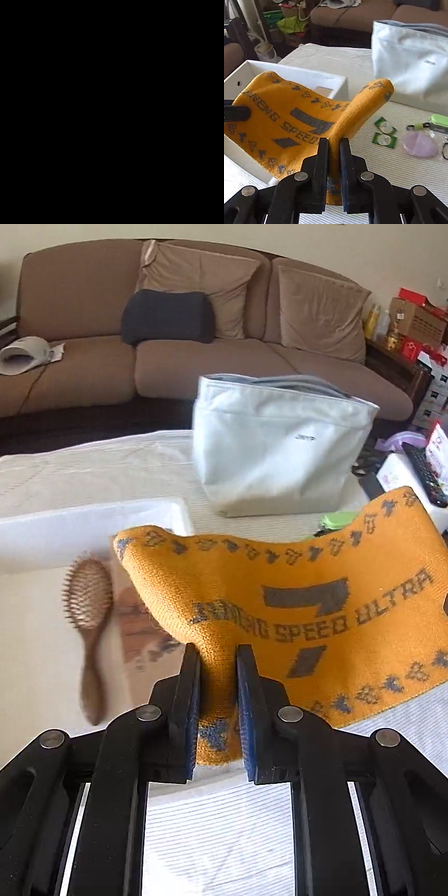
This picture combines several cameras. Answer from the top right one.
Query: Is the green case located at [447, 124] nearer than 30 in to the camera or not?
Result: Yes.
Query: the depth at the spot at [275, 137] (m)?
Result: Roughly 0.183 m from the viewpoint.
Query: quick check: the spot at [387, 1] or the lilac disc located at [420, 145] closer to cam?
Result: The lilac disc located at [420, 145] is the nearer one.
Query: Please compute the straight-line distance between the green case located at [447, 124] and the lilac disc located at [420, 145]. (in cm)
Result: Estimated: 9.1 cm.
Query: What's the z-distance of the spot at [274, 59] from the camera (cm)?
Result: Approximately 136.3 cm.
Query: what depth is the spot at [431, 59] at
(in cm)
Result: Estimated at 35.9 cm.
